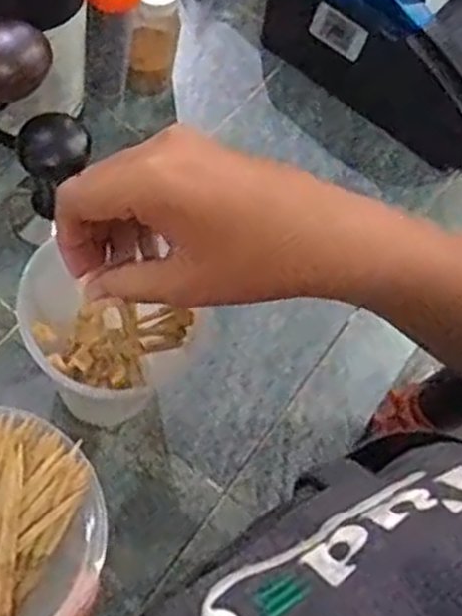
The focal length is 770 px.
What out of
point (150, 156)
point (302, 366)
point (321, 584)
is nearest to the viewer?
point (321, 584)

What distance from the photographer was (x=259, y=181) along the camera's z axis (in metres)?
0.298

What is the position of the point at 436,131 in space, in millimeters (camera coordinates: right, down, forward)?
(140, -121, 523)

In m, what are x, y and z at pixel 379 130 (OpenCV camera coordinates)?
(0.107, -0.129, 0.550)

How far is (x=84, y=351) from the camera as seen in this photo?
0.382 metres

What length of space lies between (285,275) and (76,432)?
18.7 centimetres

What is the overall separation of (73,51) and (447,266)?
26.2cm

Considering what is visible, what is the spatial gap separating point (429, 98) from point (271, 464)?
0.254 metres

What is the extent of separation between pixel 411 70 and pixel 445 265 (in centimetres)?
23.4

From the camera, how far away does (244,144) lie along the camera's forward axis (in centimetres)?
53.0

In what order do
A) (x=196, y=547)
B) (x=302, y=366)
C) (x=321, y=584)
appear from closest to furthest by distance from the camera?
(x=321, y=584)
(x=196, y=547)
(x=302, y=366)

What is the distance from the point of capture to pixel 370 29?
1.619 ft

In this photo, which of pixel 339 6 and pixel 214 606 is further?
pixel 339 6

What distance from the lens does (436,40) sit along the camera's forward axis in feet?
1.593

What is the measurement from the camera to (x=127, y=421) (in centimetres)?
44.8

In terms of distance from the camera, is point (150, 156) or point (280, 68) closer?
point (150, 156)

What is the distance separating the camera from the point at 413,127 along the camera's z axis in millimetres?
532

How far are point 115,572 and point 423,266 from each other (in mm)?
230

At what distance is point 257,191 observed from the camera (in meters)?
0.297

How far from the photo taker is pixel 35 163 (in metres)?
0.415

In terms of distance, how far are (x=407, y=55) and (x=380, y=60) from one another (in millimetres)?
22

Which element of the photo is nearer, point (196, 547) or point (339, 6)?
point (196, 547)

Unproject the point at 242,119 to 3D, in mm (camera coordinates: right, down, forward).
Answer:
(8, -135, 538)
